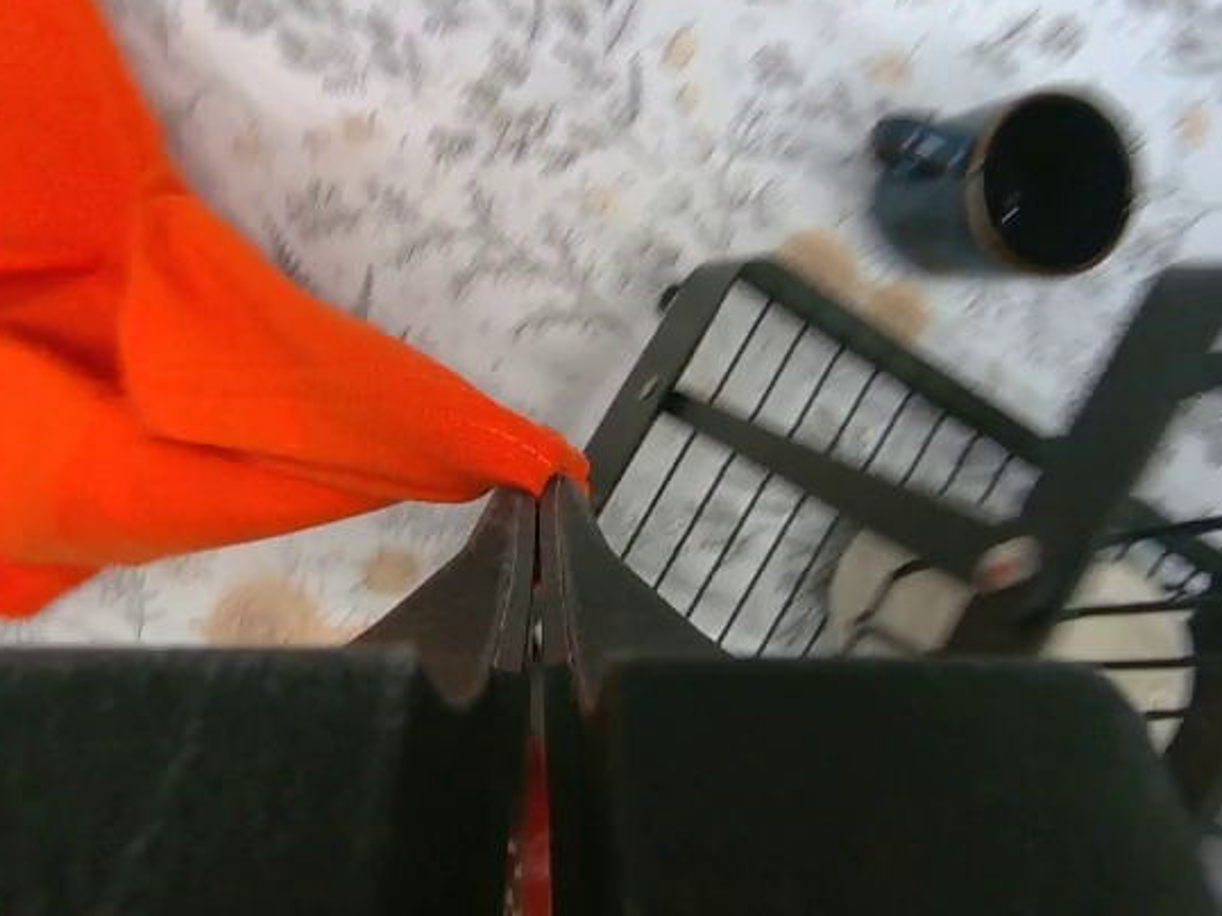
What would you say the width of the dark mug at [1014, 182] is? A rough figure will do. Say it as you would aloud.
Five centimetres.

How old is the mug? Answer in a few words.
Can't tell from the photo.

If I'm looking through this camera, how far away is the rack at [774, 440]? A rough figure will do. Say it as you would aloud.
Twenty-one centimetres.

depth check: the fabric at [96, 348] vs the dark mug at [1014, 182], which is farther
The dark mug.

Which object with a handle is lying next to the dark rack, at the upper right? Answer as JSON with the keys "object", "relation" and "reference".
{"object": "mug", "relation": "next to", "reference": "dark rack"}

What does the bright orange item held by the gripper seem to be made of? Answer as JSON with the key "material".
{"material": "fabric"}

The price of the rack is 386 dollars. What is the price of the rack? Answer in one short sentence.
The rack costs 386 dollars.

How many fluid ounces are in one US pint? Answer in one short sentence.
One US pint is 16 US fluid ounces.

